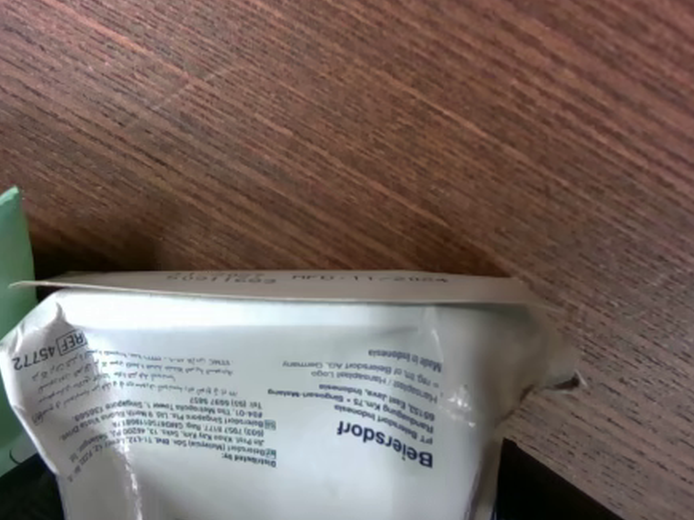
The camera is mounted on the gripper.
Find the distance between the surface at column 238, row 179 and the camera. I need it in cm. ~8.8 cm
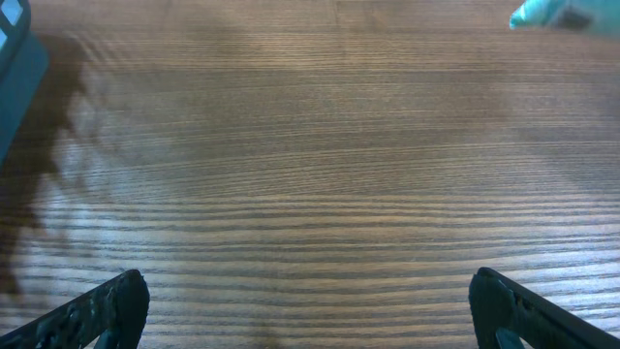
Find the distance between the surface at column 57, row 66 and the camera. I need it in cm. ~25.8 cm
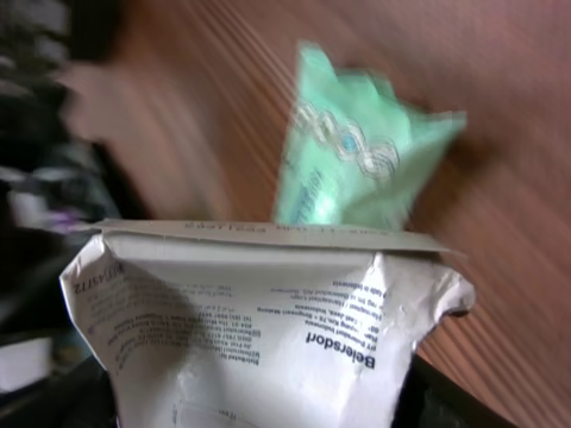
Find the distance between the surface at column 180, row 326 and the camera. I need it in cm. ~7.6 cm
